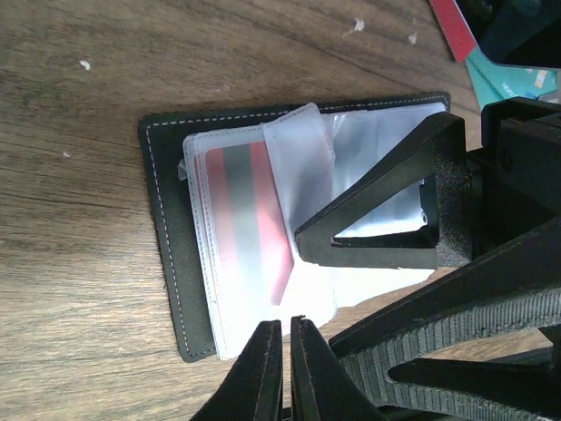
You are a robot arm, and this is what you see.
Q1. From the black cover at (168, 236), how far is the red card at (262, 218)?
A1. Approximately 3.7 centimetres.

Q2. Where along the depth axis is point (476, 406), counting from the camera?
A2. Around 8.6 centimetres.

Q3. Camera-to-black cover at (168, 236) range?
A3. Approximately 13.7 centimetres.

